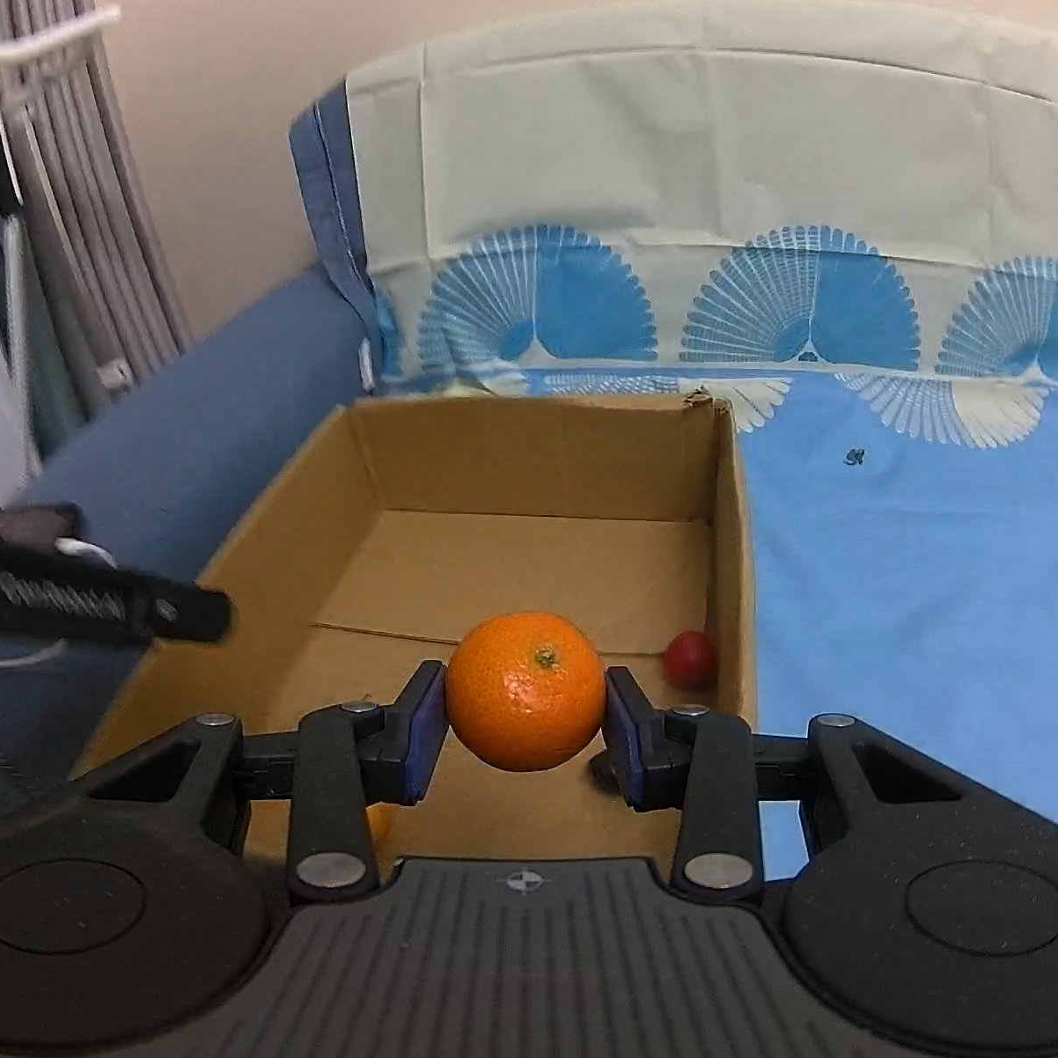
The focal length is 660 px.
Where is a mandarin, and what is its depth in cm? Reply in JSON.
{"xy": [525, 690], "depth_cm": 11.7}
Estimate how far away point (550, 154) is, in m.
0.620
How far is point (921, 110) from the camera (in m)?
0.508
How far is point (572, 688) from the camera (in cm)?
12.0
